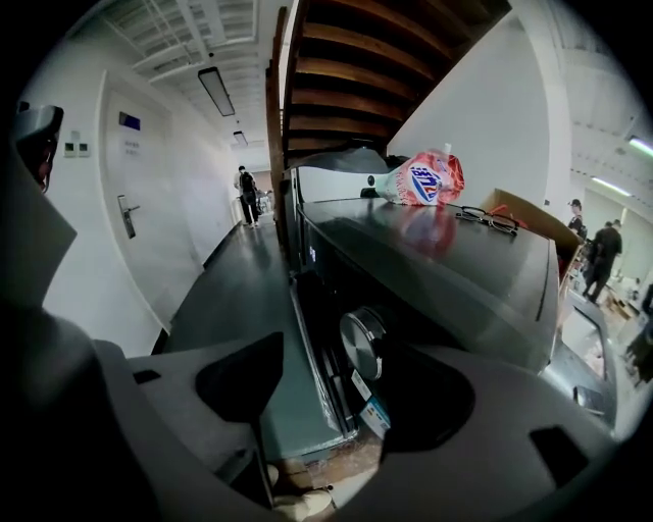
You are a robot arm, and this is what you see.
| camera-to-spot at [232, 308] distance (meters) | 1.26 |
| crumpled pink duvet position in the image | Can't see any crumpled pink duvet. |
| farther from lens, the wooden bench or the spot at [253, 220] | Not in frame. |
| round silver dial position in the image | [359, 344] |
